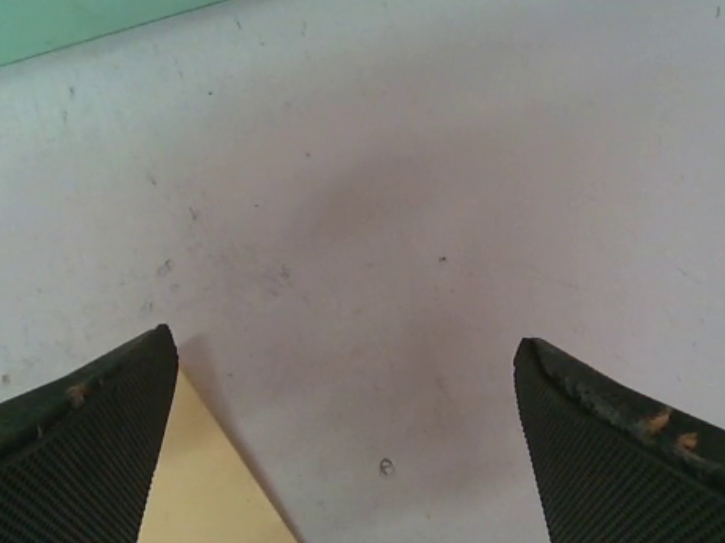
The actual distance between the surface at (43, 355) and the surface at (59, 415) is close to 12.8 centimetres.
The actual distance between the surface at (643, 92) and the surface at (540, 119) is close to 4.3 centimetres.
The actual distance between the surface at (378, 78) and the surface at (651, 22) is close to 11.4 centimetres.
